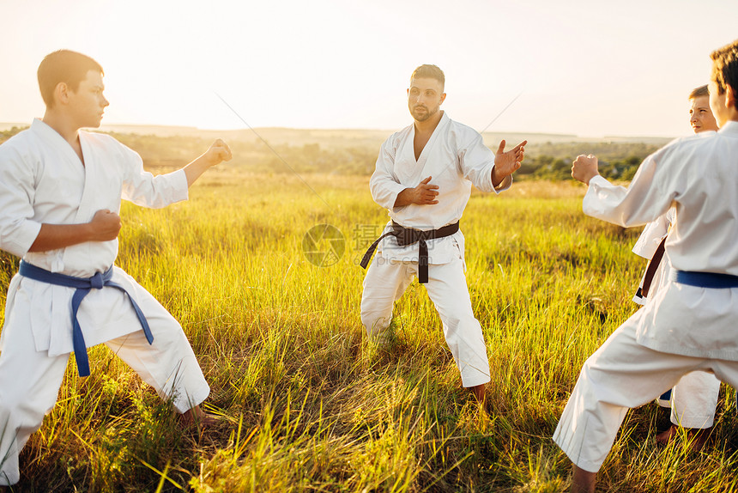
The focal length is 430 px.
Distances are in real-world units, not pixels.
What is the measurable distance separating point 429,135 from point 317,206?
18.2ft

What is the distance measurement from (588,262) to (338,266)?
3.07 m

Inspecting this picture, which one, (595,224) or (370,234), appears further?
(595,224)

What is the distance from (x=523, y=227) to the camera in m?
6.64

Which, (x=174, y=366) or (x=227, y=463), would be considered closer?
(x=227, y=463)

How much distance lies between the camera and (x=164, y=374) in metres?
2.10

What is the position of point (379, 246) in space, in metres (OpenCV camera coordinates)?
(0.07, 0.00, 2.97)

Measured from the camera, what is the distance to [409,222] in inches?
110

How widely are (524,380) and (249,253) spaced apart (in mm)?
3230

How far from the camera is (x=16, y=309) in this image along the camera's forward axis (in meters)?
1.83

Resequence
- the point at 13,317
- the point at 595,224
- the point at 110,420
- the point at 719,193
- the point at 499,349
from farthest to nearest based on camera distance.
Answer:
the point at 595,224 > the point at 499,349 > the point at 110,420 > the point at 13,317 > the point at 719,193

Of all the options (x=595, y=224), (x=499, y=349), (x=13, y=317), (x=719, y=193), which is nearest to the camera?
(x=719, y=193)

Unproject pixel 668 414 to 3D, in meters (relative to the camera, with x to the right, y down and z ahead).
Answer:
(1.72, 0.97, 2.45)

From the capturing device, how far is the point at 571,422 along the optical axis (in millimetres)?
1786

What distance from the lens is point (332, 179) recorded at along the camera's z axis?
16328 millimetres

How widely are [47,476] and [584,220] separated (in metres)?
7.67

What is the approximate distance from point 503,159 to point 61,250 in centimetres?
224

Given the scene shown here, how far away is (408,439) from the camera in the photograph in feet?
6.81

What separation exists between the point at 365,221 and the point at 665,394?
17.3ft

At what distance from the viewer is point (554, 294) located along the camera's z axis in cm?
376

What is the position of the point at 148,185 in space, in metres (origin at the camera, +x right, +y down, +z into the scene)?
(-1.16, -0.32, 2.23)

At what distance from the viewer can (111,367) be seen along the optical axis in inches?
101

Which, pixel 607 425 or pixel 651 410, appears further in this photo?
pixel 651 410
